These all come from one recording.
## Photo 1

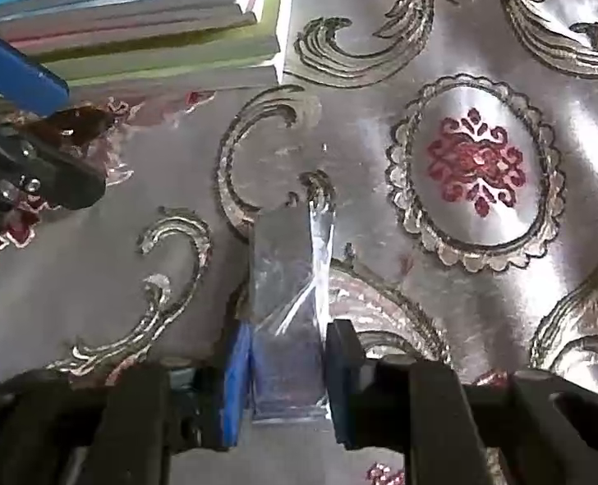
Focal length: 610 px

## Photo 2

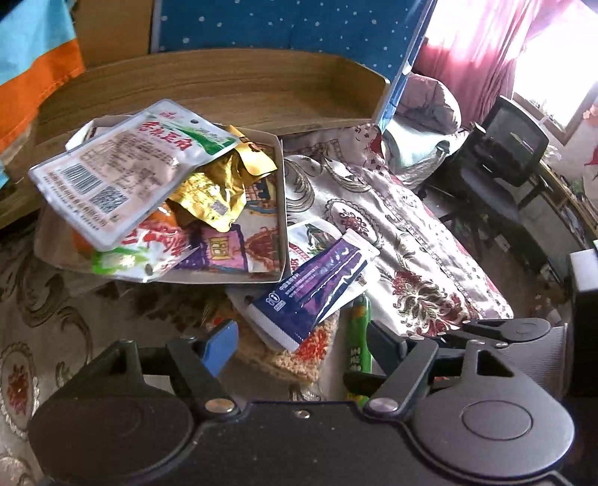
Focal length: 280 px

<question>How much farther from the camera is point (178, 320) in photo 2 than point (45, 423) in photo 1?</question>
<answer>0.138 metres</answer>
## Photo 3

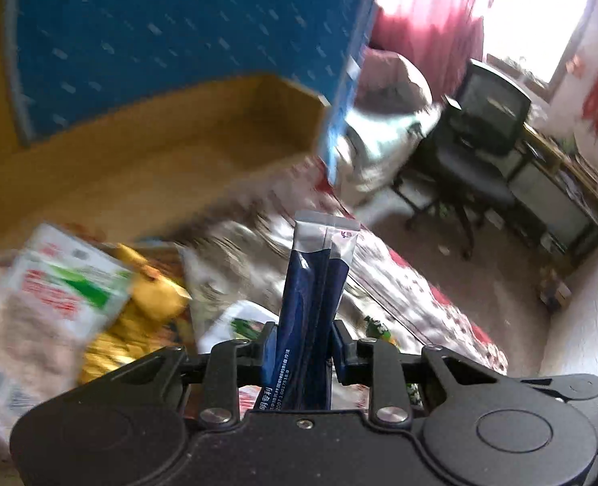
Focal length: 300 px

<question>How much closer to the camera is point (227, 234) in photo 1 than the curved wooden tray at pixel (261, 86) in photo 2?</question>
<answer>0.132 metres</answer>
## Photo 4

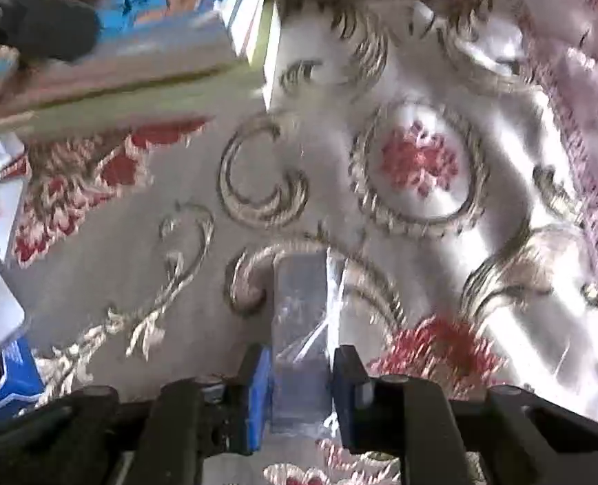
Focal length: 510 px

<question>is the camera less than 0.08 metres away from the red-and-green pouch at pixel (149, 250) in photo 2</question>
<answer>no</answer>
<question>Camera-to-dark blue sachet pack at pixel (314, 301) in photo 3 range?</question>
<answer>about 0.158 metres</answer>
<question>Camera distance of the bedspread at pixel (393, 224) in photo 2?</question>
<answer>about 0.349 metres</answer>
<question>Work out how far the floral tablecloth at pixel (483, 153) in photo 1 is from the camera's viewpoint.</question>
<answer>about 0.209 metres</answer>
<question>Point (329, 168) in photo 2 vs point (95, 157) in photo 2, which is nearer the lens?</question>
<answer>point (95, 157) in photo 2</answer>
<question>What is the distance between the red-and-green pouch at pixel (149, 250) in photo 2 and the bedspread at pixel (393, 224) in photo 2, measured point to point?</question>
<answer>about 0.291 metres</answer>
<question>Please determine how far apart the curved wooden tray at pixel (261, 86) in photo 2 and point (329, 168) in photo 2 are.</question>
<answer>about 0.159 metres</answer>
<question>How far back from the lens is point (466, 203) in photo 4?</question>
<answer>about 0.210 metres</answer>
